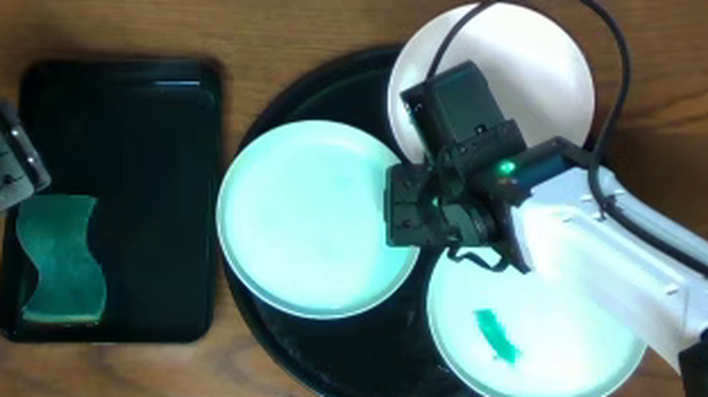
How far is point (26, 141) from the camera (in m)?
0.698
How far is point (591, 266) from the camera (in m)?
0.578
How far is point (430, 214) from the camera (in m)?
0.804
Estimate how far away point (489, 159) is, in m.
0.709
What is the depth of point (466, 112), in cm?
70.8
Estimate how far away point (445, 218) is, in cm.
78.3
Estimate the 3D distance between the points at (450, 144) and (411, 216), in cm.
11.3
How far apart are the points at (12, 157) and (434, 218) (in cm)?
32.1
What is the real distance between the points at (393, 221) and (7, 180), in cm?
30.6
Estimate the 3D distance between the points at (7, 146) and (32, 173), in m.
0.033
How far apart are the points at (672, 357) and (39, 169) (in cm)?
41.4
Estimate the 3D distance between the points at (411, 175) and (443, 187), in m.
0.048
